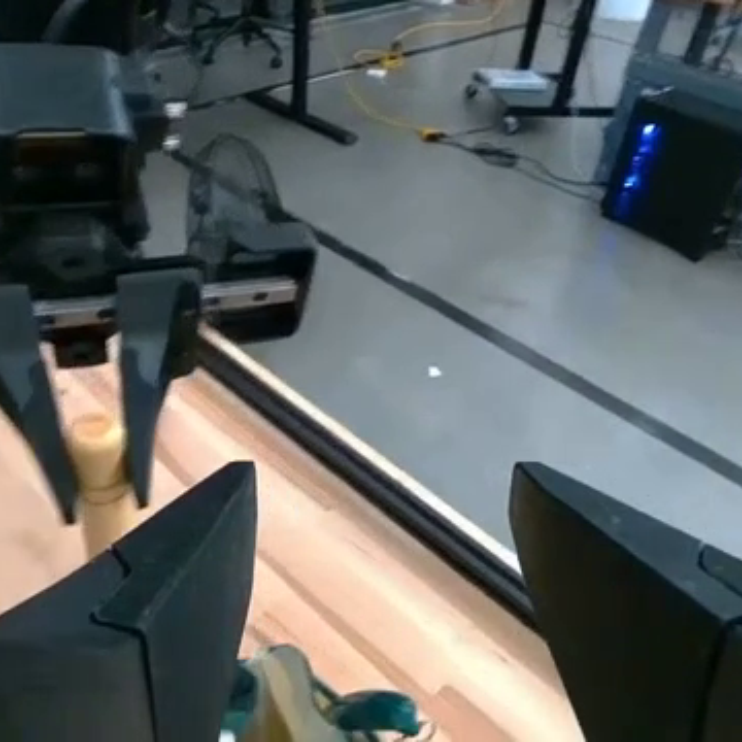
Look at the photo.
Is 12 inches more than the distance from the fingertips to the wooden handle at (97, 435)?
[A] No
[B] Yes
B
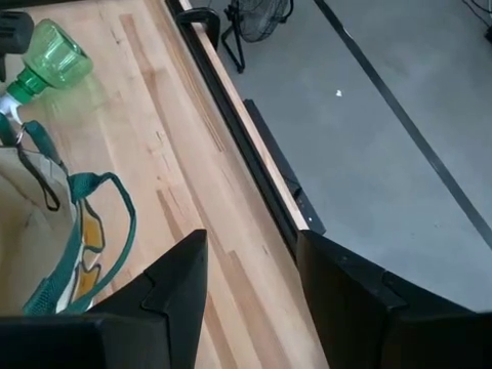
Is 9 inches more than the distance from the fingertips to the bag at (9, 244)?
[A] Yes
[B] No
B
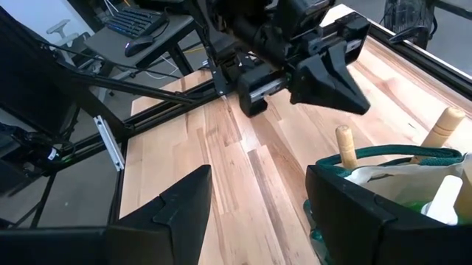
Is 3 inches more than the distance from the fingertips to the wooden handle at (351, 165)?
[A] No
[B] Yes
A
